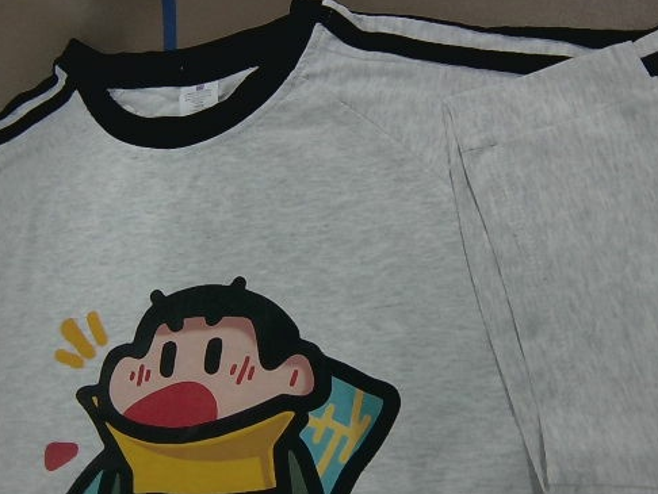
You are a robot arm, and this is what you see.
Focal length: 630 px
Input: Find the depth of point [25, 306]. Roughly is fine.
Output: 40 cm.
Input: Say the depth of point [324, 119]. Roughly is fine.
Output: 37 cm.
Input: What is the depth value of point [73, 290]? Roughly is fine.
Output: 39 cm.
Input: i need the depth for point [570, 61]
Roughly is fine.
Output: 32 cm.
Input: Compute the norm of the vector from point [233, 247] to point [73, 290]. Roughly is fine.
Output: 11 cm.
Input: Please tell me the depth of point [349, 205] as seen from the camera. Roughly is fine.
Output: 35 cm.
